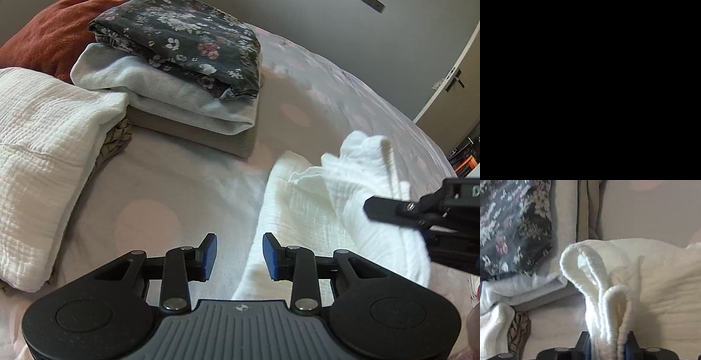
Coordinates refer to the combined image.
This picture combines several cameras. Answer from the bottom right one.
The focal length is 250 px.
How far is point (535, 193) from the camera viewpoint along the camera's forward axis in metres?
0.342

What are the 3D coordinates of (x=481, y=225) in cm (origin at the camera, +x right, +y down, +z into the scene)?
(-18.4, -7.4, 39.9)

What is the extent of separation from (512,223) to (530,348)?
0.193 meters

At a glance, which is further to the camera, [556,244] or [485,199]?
[485,199]

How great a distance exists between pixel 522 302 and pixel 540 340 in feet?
0.212

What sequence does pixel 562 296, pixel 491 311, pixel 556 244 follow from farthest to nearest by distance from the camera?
1. pixel 491 311
2. pixel 562 296
3. pixel 556 244

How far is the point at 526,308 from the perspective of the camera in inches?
15.93

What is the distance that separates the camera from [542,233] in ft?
1.013

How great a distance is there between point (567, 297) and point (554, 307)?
0.029 m

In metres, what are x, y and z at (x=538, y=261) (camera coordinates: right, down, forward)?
(-0.062, -0.011, 0.300)

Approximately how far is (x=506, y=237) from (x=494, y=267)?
4.7 centimetres

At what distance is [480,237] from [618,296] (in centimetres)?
32.5

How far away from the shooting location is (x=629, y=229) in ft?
1.179

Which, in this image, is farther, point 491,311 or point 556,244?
point 491,311

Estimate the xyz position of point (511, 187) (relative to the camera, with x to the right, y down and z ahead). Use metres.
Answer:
(-0.134, -0.138, 0.398)

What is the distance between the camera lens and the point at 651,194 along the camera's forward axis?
0.361 meters

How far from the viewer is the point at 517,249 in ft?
1.000

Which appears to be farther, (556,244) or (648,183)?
(648,183)

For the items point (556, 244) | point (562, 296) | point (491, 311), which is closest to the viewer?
point (556, 244)

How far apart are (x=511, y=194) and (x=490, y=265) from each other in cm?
12.0

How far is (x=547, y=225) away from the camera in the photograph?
316 mm

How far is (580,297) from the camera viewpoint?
0.358 m

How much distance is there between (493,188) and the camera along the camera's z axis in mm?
452
